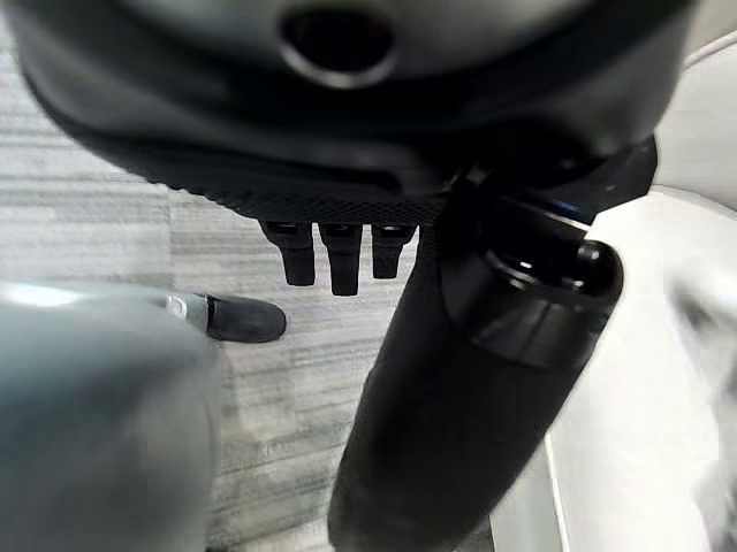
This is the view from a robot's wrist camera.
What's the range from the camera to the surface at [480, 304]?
0.068 meters.
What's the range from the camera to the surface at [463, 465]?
0.084 meters.
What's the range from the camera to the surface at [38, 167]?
0.489 meters.
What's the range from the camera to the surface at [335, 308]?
0.590 meters.
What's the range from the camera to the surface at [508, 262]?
0.068 meters.
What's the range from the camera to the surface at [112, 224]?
0.507 meters.
